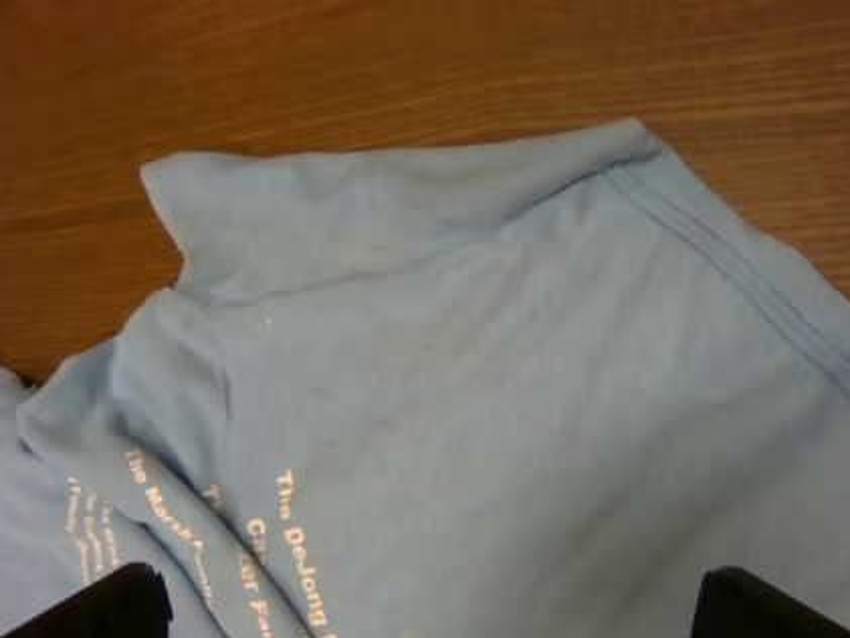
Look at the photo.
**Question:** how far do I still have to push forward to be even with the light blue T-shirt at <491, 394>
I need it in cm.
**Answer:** 17.3

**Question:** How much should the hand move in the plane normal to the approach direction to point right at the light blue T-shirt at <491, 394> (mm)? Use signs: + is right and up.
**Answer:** [+25, -56]

